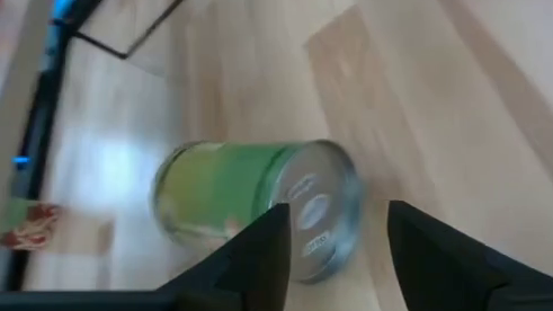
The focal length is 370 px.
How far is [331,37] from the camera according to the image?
252 millimetres

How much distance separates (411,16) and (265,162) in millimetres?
131

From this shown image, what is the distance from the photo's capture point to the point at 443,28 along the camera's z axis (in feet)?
0.638

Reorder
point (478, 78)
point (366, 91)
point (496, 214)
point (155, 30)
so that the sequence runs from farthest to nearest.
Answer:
point (155, 30), point (366, 91), point (478, 78), point (496, 214)

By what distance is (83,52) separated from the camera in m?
0.650

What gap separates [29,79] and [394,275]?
0.638 ft

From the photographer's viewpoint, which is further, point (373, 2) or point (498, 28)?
point (373, 2)

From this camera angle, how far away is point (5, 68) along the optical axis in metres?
0.176

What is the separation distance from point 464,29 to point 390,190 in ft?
0.310

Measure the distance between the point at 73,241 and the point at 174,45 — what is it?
251mm

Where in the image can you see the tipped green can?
[255,209]

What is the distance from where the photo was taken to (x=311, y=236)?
172 millimetres

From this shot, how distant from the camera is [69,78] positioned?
2.181 ft

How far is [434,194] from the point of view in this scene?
17.1cm

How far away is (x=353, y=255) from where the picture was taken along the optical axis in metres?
0.190

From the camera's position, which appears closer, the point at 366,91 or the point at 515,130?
the point at 515,130

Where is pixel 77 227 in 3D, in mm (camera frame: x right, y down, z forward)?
(-230, 83, 440)

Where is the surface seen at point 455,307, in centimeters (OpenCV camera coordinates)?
(3.4, 2.8, 6.6)
